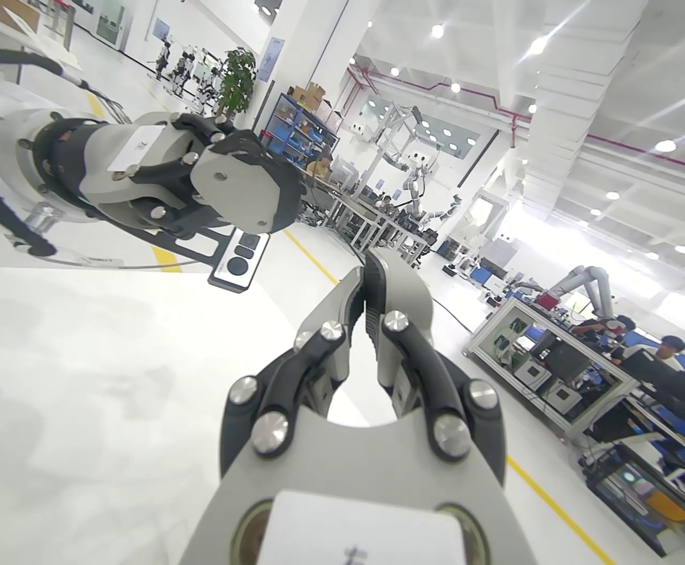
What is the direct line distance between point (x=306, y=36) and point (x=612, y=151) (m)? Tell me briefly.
Measured point to point, point (x=306, y=36) and point (x=612, y=151) are 5.86 metres apart.
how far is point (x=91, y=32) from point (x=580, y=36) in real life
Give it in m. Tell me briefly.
In the real scene, point (x=580, y=36) and point (x=91, y=32) are separated by 8.22 metres, point to point.
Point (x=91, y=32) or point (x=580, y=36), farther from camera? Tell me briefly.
Out of point (x=91, y=32) and point (x=580, y=36), the one further from the camera is point (x=91, y=32).
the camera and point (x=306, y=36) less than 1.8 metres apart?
No
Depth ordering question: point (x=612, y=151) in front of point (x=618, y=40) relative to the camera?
No
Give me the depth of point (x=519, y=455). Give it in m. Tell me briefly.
Point (x=519, y=455) lies at roughly 1.83 metres from the camera.
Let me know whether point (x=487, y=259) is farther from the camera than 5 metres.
Yes
